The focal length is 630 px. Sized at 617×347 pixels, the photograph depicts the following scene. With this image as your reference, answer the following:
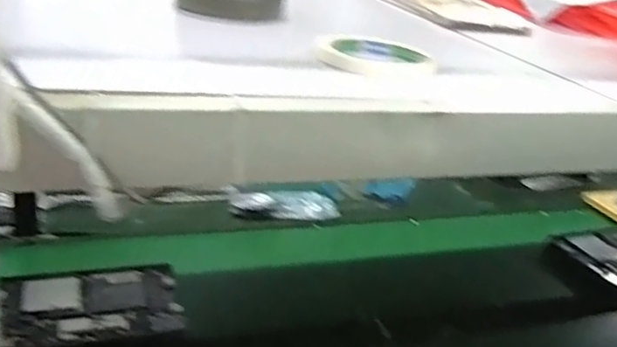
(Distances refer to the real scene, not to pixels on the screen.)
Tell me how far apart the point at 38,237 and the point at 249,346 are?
18.03 inches

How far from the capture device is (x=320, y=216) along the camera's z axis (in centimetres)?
126.3

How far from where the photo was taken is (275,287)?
3.186ft

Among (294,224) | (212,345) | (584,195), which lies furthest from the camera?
(584,195)

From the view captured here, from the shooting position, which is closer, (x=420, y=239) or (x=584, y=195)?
(x=420, y=239)

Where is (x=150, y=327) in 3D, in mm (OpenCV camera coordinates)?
(-208, 202, 827)

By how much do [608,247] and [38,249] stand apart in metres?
1.079

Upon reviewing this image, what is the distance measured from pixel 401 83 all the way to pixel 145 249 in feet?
2.593

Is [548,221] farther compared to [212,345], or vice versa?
[548,221]

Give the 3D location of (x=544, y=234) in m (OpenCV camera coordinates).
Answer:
(0.479, 0.123, 1.307)

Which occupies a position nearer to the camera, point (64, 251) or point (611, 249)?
point (64, 251)

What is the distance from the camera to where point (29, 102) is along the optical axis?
0.317 metres

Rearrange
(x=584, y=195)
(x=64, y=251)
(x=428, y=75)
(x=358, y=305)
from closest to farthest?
(x=428, y=75), (x=358, y=305), (x=64, y=251), (x=584, y=195)

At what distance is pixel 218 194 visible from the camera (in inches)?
49.21

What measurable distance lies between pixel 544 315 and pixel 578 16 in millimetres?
536

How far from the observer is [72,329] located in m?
0.831

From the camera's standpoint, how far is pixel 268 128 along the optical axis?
1.248 feet

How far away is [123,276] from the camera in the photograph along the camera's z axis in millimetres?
955

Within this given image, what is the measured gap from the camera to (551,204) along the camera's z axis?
161.3cm

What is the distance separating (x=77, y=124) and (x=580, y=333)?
3.416ft

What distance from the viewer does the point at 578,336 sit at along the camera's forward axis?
1127 mm

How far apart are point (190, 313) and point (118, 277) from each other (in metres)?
0.123

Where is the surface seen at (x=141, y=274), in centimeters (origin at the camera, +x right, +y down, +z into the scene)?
(-25.7, 15.4, 96.1)
